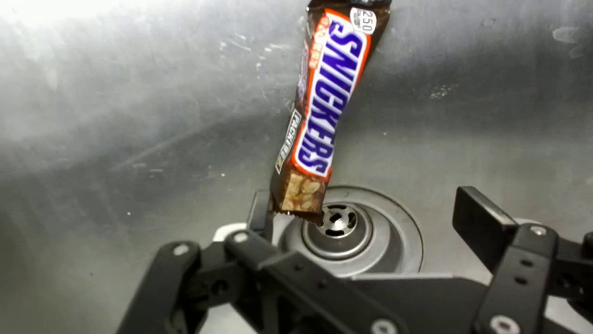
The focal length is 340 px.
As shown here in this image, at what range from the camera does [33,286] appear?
0.231 meters

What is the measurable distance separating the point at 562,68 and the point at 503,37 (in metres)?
0.037

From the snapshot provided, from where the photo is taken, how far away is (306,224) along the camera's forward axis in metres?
0.245

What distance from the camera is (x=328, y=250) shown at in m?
0.265

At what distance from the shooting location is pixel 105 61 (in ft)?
0.582

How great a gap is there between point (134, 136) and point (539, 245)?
195mm

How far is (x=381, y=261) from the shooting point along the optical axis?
25.2 cm

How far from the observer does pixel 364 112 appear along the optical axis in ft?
0.621

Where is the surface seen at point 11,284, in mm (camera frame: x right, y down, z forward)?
(-194, 81, 228)

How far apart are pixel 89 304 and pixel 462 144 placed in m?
0.274

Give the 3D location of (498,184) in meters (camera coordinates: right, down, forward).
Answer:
(0.121, 0.013, 0.206)

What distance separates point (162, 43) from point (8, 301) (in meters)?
0.212

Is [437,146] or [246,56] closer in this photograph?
[246,56]

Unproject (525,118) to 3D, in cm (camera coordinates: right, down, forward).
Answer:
(12.5, -2.5, 18.8)

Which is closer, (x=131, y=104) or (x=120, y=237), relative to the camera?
(x=131, y=104)

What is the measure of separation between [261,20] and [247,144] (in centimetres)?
6.7

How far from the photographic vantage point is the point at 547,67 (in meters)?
0.176

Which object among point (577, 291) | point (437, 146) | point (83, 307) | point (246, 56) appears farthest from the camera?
point (83, 307)

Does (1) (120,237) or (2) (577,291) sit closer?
(2) (577,291)

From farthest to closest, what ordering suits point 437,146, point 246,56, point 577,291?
1. point 437,146
2. point 246,56
3. point 577,291

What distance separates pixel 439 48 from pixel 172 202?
0.178 m

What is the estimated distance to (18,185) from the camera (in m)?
0.204

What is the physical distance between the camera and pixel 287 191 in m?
0.187
